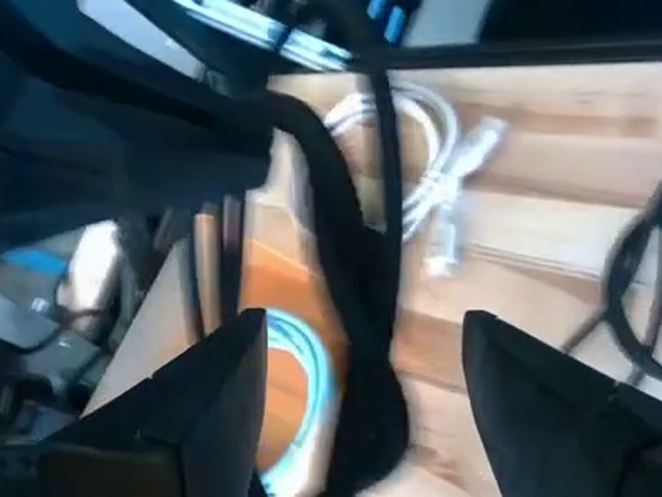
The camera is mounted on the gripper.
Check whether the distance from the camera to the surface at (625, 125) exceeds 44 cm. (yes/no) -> no
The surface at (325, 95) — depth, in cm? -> 49.3 cm
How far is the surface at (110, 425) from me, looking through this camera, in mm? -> 62 mm
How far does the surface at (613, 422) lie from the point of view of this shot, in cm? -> 6.4 cm
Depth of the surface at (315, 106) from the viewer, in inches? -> 19.5 in
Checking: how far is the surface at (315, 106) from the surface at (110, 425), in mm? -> 459 mm
